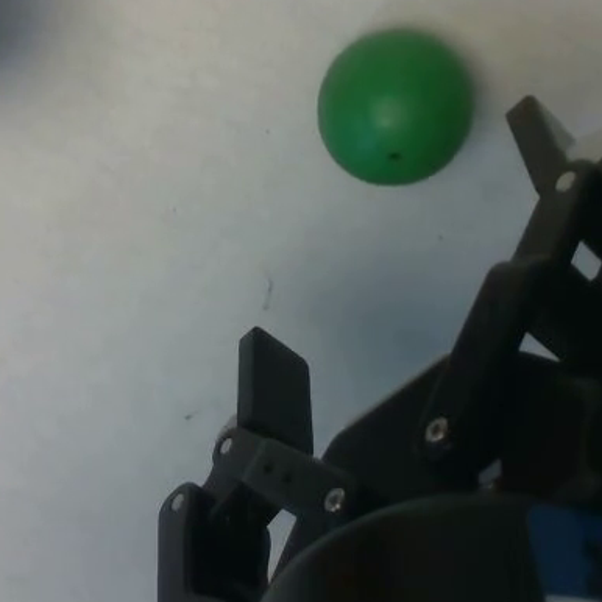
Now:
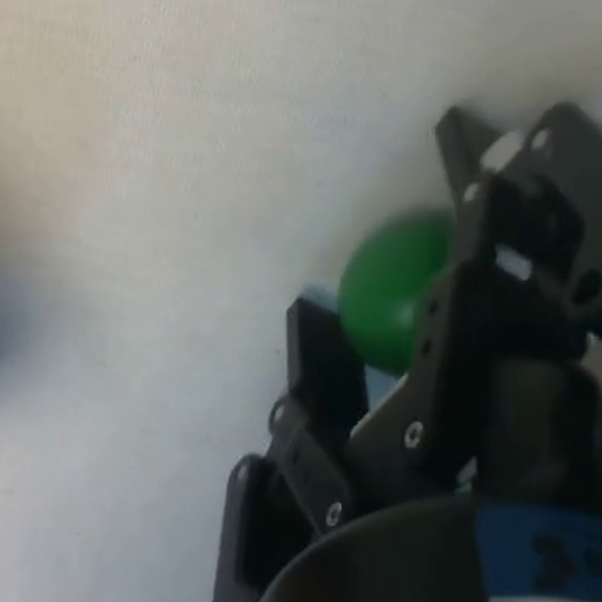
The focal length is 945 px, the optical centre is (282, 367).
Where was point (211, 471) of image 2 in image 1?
[169, 250]
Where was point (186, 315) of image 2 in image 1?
[198, 65]
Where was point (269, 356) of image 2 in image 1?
[262, 136]
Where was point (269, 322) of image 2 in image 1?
[274, 97]
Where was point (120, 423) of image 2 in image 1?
[99, 169]
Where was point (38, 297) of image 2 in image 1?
out of view
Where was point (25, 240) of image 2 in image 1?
out of view
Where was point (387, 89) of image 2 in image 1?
out of view
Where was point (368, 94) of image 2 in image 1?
out of view
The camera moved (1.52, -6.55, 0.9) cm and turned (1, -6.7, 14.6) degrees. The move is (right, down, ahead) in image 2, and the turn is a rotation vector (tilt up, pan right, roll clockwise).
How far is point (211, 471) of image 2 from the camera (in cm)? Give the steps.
In image 1: (169, 250)
Lens distortion: small
With the camera's turn undone = (169, 250) rotated by (-1, 6.7, -14.6) degrees = (256, 285)
Parallax in y = 285 − 471 = -186 px
Pixels from centre = 285 − 367 = -82 px
Depth = (focal length × move down − pixels from centre × move ahead) ÷ parallax = (945 × (-6.55) − (-82) × 0.9) ÷ (-186) = (-6189.75 − (-73.8)) ÷ (-186) = -6115.95 ÷ (-186) = 32.9 cm
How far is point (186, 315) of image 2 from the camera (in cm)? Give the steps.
In image 1: (198, 65)
Lens distortion: small
With the camera's turn undone = (198, 65) rotated by (-1, 6.7, -14.6) degrees = (237, 102)
Parallax in y = 102 − 315 = -213 px
Pixels from centre = 102 − 367 = -265 px
Depth = (focal length × move down − pixels from centre × move ahead) ÷ parallax = (945 × (-6.55) − (-265) × 0.9) ÷ (-213) = (-6189.75 − (-238.5)) ÷ (-213) = -5951.25 ÷ (-213) = 27.9 cm
